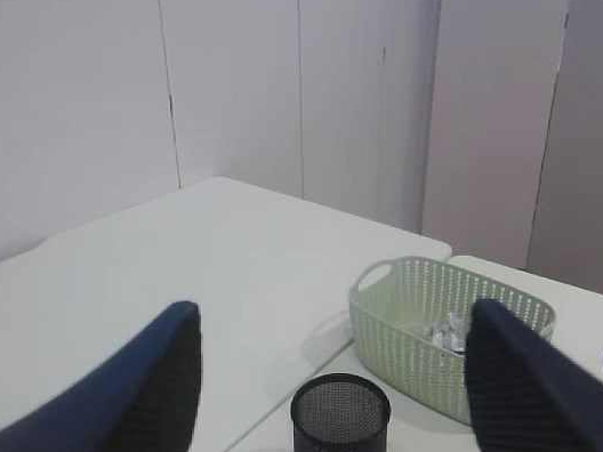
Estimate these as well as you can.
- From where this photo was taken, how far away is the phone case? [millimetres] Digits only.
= not in the image
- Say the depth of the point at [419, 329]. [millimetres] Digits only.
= 763
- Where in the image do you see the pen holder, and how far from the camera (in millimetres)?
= [340, 429], 545 mm
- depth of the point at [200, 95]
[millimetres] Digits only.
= 1250
